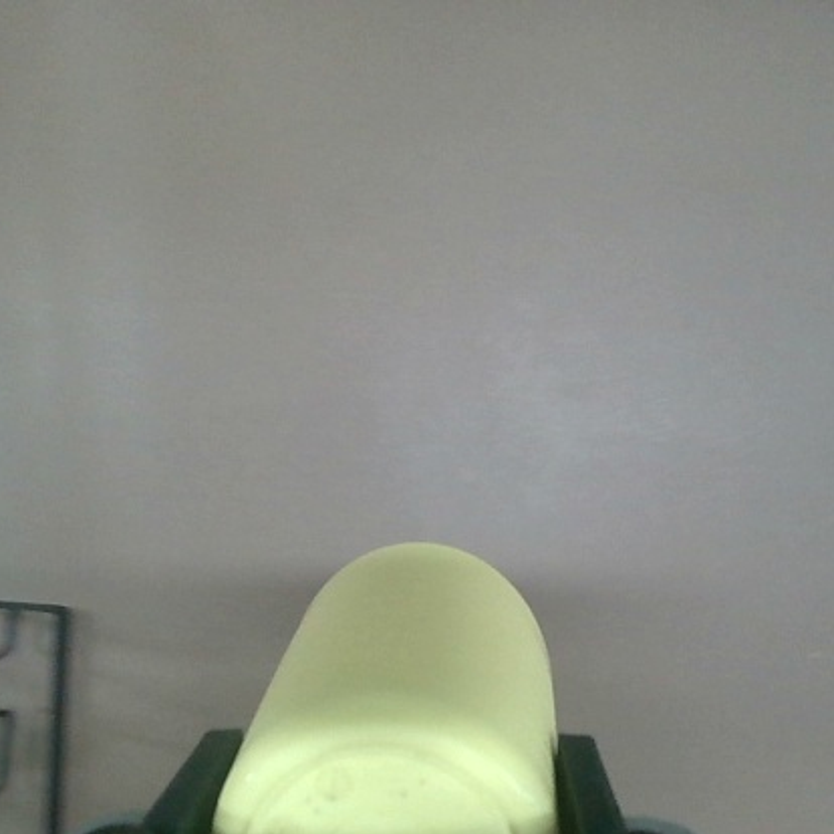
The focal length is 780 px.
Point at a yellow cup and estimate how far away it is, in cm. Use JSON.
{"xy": [385, 826], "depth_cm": 12.8}
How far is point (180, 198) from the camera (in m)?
0.405
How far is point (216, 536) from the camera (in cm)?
40.4
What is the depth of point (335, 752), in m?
0.129
